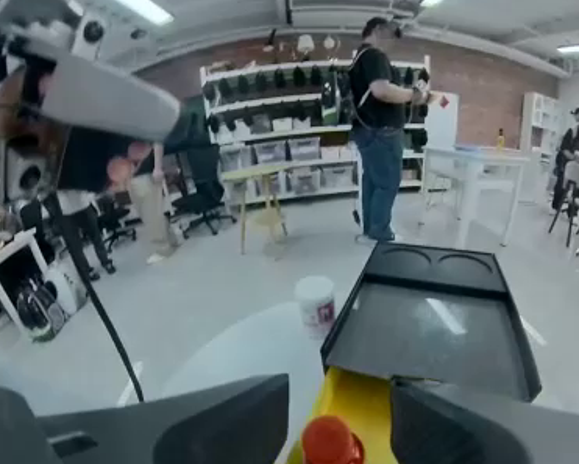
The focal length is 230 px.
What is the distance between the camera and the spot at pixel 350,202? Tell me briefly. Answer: Somewhere near 10.8 ft.
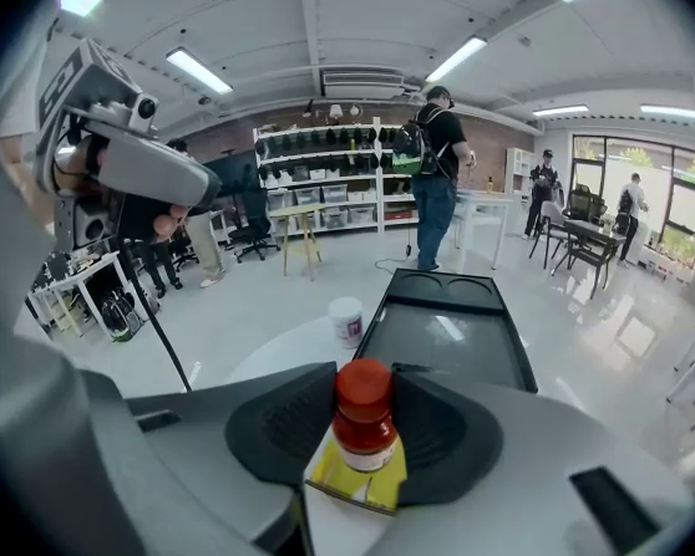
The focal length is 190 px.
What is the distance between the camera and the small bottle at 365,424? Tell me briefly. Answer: Somewhere near 0.3 ft.
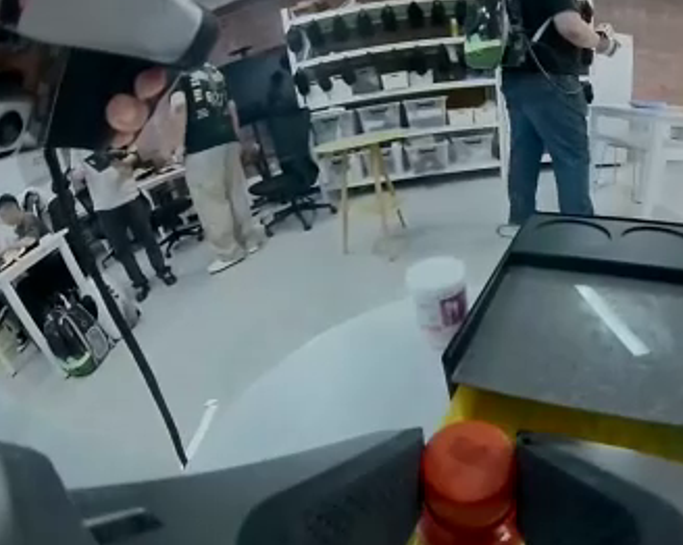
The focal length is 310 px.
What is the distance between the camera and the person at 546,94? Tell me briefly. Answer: Somewhere near 3.9 ft.
